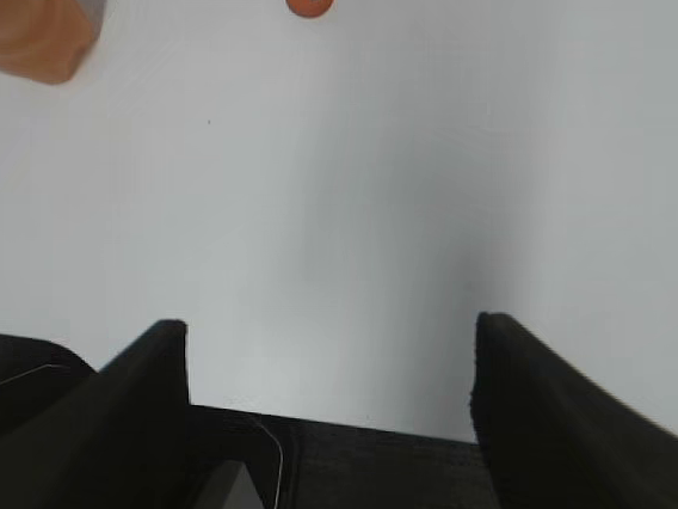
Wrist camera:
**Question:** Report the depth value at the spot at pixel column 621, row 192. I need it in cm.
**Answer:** 34.4 centimeters.

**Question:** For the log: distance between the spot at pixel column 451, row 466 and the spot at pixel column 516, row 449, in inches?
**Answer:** 41.7 inches.

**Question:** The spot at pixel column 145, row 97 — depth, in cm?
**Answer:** 34.6 centimeters.

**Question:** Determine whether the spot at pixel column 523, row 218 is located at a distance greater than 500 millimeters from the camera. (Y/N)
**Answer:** N.

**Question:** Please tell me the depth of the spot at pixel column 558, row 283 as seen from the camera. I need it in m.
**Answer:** 0.342 meters.

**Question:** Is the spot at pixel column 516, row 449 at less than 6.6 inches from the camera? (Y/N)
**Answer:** Y.

